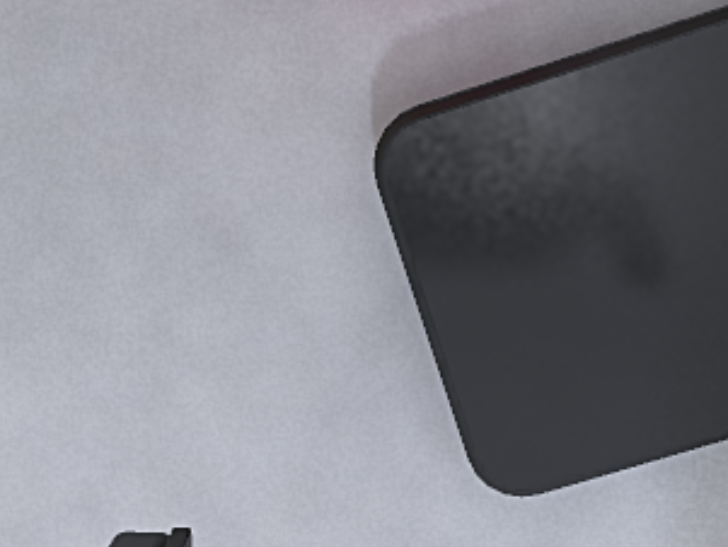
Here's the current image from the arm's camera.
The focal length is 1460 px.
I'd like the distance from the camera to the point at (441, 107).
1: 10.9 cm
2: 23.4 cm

2

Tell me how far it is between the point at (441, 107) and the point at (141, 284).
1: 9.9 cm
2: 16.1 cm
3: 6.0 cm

3

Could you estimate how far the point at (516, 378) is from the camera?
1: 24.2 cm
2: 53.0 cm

1

